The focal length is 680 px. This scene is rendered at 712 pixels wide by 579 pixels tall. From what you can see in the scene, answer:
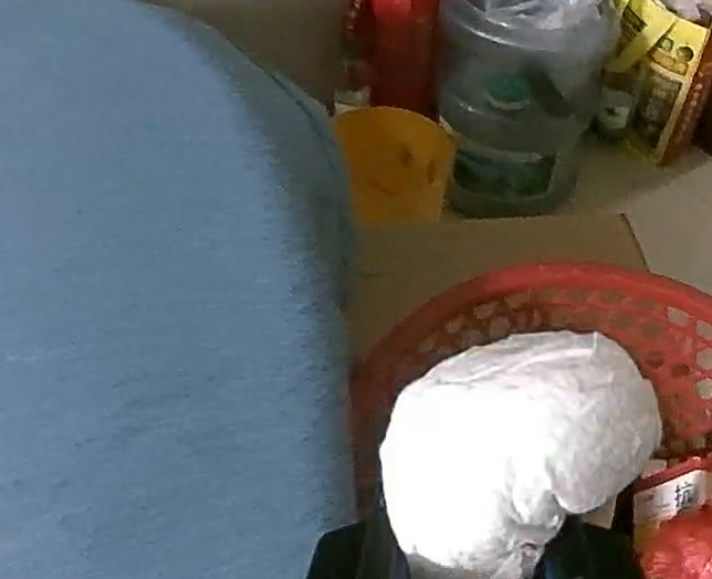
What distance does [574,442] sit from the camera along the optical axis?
0.09 m

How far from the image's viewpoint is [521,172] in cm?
107.6

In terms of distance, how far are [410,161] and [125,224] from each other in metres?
0.78

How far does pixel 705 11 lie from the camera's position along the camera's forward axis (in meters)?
1.10

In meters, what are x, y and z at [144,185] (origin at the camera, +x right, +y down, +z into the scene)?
(-0.104, -0.050, 0.318)

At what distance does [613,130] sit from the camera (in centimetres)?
130.4

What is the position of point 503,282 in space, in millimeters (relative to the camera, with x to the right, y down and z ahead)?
(76, -4, 349)

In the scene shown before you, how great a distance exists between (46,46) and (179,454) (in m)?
0.32

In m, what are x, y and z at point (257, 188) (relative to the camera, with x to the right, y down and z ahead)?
(-0.047, -0.047, 0.313)

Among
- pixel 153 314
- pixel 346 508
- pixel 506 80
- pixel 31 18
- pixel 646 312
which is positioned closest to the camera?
pixel 346 508

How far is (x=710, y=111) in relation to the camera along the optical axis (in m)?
1.30

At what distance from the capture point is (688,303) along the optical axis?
0.33 metres

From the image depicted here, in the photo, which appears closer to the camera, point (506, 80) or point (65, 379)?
point (65, 379)

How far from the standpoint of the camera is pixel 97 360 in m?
0.26

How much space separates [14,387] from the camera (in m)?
0.25

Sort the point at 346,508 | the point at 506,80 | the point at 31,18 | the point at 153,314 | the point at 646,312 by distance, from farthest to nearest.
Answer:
the point at 506,80 → the point at 31,18 → the point at 646,312 → the point at 153,314 → the point at 346,508

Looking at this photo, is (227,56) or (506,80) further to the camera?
(506,80)

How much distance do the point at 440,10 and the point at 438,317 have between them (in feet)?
2.82

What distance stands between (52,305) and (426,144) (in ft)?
2.68

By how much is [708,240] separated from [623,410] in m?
1.29

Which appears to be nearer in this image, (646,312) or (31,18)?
(646,312)

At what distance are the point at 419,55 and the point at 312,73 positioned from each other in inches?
7.28

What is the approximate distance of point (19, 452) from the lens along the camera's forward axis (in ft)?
0.76
